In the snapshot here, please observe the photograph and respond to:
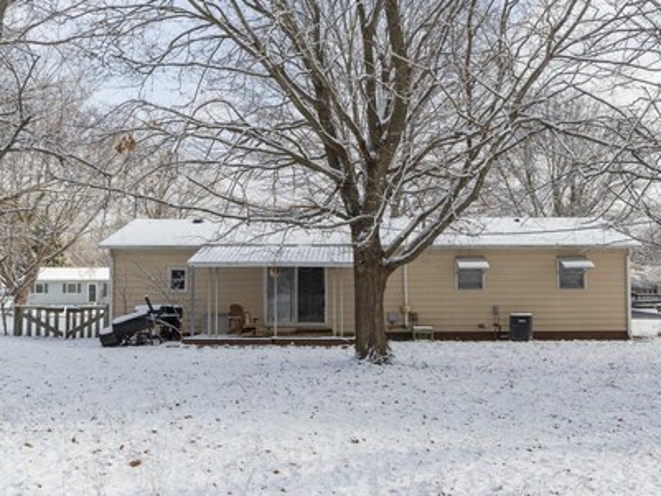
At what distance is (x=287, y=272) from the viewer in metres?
19.5

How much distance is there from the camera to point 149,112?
1128 cm

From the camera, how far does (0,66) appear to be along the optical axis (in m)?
13.0

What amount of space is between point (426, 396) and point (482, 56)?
562 cm

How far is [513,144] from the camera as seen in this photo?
32.8ft

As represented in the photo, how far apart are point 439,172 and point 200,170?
159 inches

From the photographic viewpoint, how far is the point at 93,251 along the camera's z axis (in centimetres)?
4800

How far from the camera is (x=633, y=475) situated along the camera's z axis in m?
5.64

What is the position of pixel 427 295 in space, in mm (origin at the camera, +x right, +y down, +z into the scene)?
(2704, 1328, 19097)

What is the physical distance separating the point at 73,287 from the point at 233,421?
157ft

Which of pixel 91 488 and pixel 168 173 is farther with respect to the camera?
pixel 168 173

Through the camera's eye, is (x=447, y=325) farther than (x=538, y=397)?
Yes

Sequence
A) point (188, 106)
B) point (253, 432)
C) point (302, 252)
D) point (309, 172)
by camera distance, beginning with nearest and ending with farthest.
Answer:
point (253, 432), point (188, 106), point (309, 172), point (302, 252)

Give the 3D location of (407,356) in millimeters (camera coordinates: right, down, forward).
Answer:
(1562, 2189, 13835)

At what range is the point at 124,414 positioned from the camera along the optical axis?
8.10m

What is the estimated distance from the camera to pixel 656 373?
11206mm

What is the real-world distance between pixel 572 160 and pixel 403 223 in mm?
12558

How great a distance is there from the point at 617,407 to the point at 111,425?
5.95 meters

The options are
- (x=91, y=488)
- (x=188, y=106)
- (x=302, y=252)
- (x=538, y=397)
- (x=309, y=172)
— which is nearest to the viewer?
(x=91, y=488)

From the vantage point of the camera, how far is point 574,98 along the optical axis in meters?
9.81

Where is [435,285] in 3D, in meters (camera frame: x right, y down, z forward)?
(2.94, 1.06, 19.12)

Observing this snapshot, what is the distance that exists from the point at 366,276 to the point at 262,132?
3071 mm

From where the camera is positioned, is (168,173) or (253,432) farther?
(168,173)
